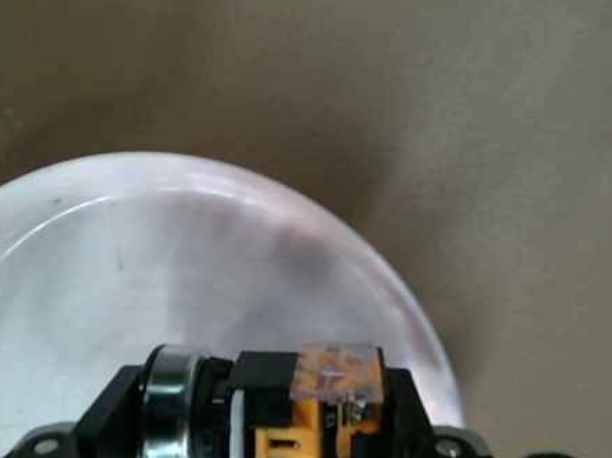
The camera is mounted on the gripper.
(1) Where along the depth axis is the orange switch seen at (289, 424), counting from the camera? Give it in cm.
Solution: ~12.8 centimetres.
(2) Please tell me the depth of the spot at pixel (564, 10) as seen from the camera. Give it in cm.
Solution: ~15.4 centimetres.
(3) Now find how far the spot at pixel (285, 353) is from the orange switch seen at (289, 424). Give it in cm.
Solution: ~2.1 centimetres.
